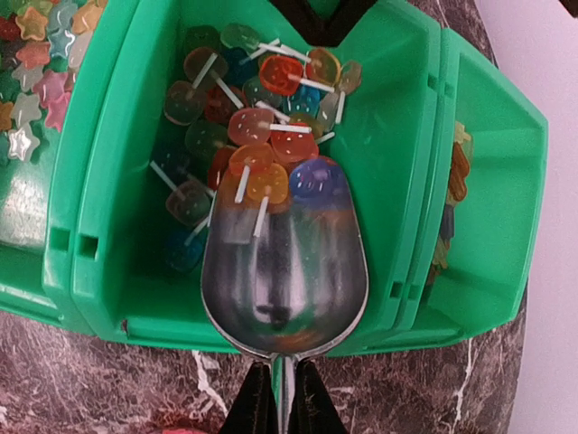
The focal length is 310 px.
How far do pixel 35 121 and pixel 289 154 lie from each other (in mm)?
139

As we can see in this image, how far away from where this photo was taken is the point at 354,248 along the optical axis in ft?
0.370

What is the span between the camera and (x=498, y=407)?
30.9cm

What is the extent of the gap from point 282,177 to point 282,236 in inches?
1.20

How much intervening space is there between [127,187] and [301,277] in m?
0.069

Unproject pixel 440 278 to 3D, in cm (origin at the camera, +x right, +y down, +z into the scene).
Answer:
(12.6, 4.8, 21.9)

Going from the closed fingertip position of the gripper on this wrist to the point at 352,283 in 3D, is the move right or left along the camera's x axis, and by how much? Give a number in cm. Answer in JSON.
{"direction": "right", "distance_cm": 2.4}

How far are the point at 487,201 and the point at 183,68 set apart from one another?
0.713 ft

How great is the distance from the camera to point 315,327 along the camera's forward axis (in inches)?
3.61

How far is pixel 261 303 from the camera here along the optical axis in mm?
96

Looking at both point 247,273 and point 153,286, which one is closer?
point 247,273

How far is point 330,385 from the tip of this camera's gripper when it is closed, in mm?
137

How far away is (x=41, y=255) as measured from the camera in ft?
0.434

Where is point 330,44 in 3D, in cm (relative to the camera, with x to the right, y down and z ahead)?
(2.3, -7.9, 12.5)

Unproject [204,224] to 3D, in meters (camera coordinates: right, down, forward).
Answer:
(-0.038, 0.004, 0.152)

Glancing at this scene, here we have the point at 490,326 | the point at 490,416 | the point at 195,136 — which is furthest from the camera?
the point at 490,416

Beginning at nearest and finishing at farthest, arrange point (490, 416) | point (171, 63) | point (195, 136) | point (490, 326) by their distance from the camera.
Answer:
point (171, 63), point (195, 136), point (490, 326), point (490, 416)

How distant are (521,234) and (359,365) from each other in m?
0.150

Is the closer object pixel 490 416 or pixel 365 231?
pixel 365 231

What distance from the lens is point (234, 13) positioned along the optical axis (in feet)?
0.426

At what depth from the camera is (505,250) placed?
17.3cm

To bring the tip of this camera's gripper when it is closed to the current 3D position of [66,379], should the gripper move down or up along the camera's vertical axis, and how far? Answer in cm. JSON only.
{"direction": "down", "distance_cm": 4.9}

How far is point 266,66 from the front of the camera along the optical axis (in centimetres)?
14.6

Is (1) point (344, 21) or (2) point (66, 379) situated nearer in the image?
(1) point (344, 21)

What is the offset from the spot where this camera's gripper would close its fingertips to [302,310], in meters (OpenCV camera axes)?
(0.007, -0.022, 0.002)

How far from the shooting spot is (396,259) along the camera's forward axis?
0.114 meters

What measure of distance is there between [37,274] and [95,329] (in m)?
0.045
